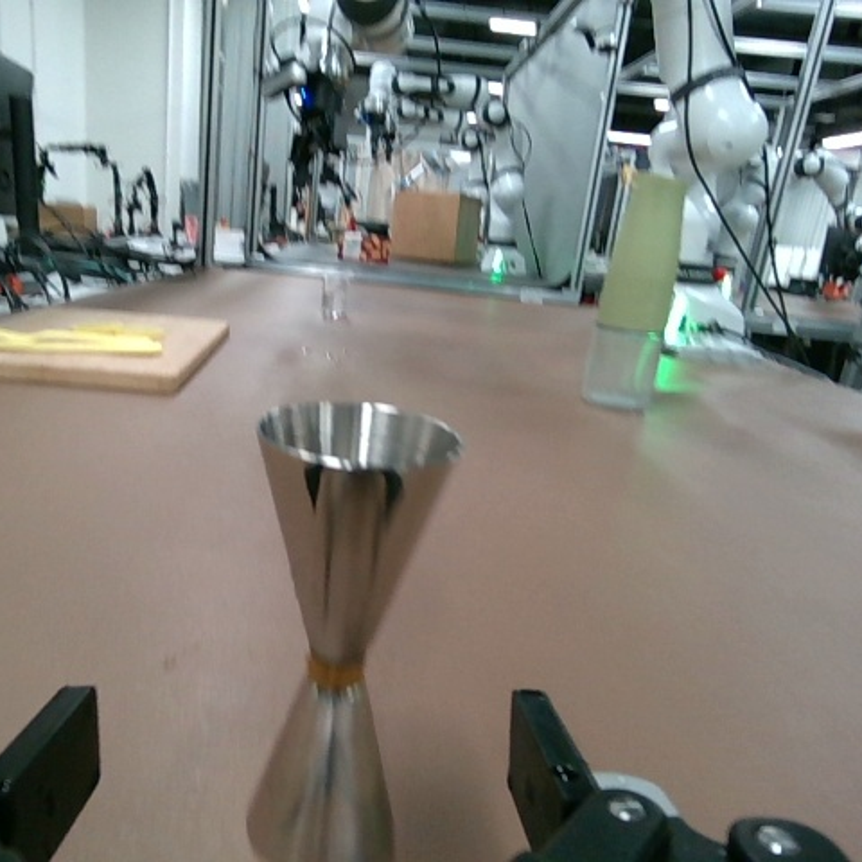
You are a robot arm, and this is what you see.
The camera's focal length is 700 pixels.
gripper to the steel cone-shaped cup move?? left right up down fwd back
Right 1.2 cm, then up 5.7 cm, then back 1.2 cm

